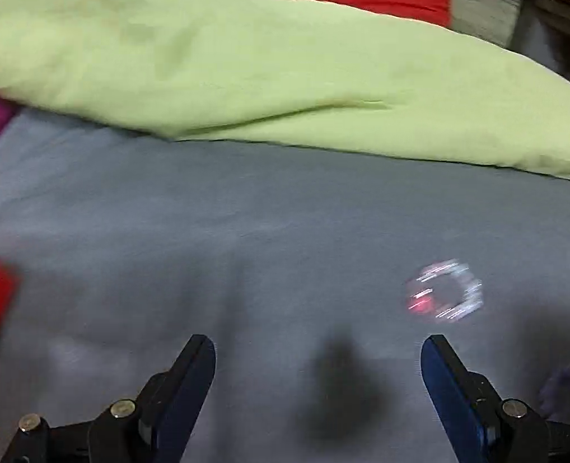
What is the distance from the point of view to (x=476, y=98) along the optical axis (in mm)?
292

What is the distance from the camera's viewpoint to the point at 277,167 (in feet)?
0.920

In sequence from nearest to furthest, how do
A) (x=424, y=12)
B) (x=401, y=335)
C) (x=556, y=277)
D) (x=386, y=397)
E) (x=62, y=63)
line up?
(x=386, y=397) < (x=401, y=335) < (x=556, y=277) < (x=62, y=63) < (x=424, y=12)

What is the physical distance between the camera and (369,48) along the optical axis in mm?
310

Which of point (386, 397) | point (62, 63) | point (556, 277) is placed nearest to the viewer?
point (386, 397)

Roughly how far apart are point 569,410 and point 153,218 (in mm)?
300

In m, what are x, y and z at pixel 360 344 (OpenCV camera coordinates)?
(0.040, 0.060, 0.171)

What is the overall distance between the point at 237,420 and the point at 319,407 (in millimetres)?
40

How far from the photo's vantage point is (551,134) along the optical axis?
0.896ft

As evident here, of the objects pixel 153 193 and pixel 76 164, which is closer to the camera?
pixel 153 193

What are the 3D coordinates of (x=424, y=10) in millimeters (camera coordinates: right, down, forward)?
(287, -484, 586)

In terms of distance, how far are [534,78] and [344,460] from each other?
42.2 centimetres

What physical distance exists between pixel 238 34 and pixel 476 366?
0.349 m

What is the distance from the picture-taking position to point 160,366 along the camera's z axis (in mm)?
162

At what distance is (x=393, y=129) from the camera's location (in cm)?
29.3

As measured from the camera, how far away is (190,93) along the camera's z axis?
276mm

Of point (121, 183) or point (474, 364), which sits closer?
point (474, 364)

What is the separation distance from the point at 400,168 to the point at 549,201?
166mm

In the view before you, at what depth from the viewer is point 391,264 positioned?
21.1 cm

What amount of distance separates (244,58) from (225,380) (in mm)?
268

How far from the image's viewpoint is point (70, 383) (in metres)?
0.150

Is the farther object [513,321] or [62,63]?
[62,63]

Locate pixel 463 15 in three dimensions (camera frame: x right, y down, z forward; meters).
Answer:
(0.426, -0.549, 0.646)
